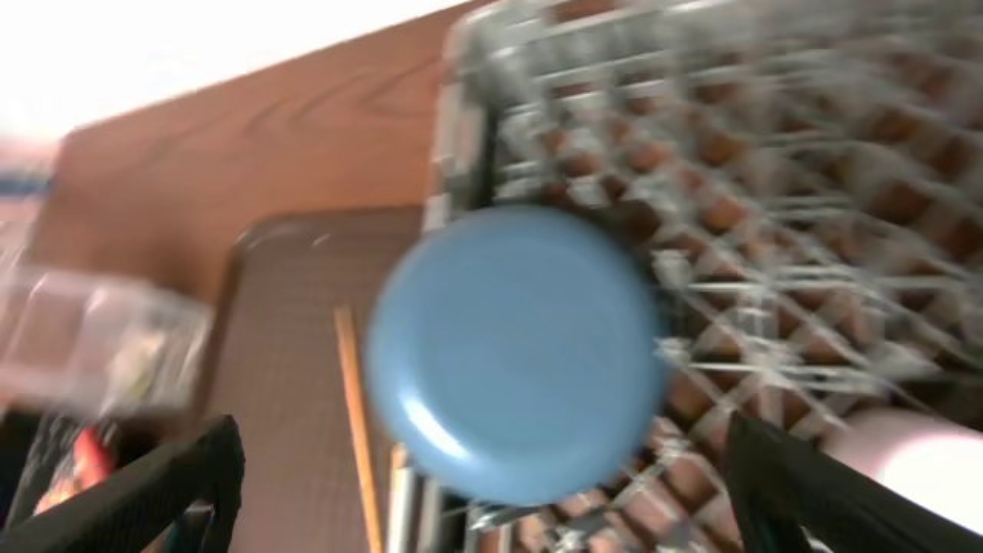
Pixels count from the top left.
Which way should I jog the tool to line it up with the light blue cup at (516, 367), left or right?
right
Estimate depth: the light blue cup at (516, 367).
28.7 cm
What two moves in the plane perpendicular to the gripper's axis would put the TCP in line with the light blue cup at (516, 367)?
right: 1.6 cm, down: 9.7 cm
